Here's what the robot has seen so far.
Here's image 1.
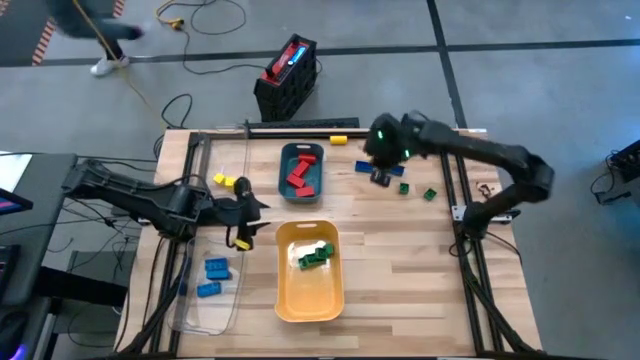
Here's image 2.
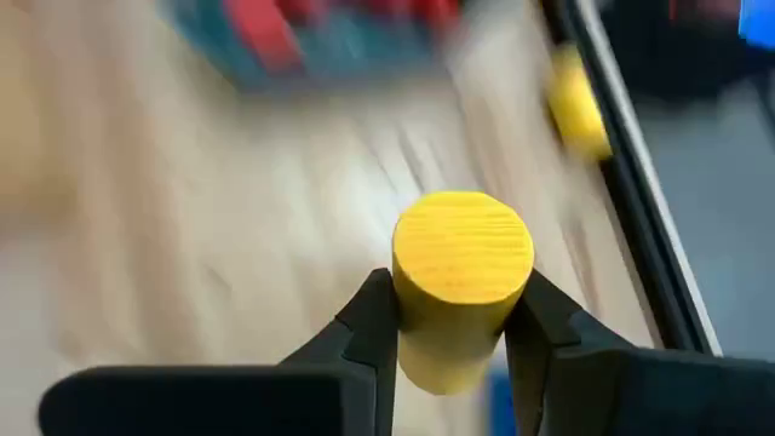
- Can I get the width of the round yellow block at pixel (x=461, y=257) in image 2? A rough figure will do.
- 1 inch.
